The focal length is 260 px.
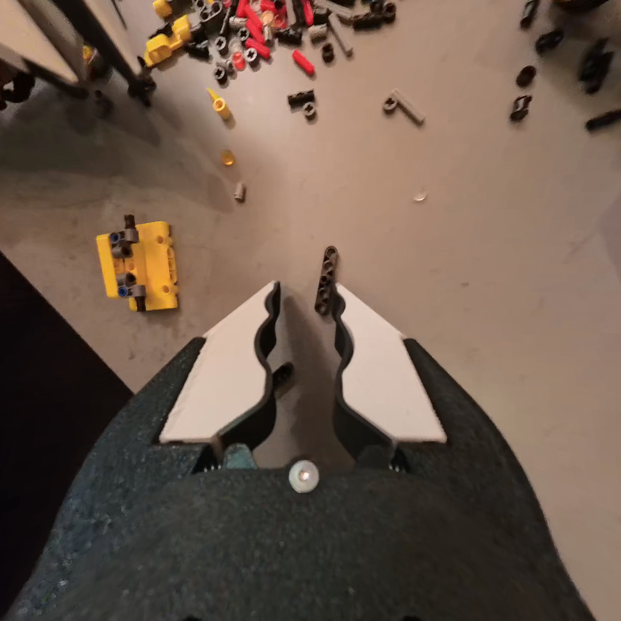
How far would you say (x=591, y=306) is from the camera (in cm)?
13.5

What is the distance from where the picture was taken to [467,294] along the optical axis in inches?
5.72

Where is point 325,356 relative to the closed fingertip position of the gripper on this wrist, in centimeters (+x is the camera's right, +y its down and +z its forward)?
(0.9, 4.3, 0.8)

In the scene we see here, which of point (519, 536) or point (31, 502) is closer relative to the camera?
point (519, 536)

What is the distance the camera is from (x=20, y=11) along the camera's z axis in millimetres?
80

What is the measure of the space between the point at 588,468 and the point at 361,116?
22.9cm

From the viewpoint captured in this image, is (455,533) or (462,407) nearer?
(455,533)

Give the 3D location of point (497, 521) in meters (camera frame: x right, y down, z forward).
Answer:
(0.035, 0.040, 0.049)

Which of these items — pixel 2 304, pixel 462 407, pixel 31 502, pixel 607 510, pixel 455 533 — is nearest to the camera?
pixel 455 533

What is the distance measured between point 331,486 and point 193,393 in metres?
0.045

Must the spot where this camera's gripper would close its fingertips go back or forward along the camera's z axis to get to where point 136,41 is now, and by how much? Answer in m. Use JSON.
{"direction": "forward", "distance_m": 0.020}

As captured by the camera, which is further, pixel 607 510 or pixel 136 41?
pixel 136 41

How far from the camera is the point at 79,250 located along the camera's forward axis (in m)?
0.187

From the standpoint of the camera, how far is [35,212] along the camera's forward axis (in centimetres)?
19.2

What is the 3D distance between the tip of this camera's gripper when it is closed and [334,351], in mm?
43

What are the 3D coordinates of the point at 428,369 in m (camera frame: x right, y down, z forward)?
(0.037, 0.018, 0.082)

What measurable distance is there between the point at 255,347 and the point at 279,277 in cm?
8.1

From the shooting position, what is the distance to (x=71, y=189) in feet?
0.610

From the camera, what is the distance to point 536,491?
0.142 meters

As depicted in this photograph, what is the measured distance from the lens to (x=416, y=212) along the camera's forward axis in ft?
0.486

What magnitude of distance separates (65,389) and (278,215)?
0.636 feet

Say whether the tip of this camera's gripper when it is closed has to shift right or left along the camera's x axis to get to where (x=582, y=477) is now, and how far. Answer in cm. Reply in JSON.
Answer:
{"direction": "right", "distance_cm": 14.5}

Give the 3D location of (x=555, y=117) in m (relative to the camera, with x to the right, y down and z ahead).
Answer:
(0.126, -0.099, 0.134)

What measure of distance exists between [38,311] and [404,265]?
26.2 cm

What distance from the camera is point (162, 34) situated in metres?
0.161

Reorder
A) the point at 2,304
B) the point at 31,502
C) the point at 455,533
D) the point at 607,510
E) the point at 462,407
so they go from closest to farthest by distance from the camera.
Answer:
the point at 455,533
the point at 462,407
the point at 607,510
the point at 31,502
the point at 2,304

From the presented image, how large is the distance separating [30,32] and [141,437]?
0.422 feet
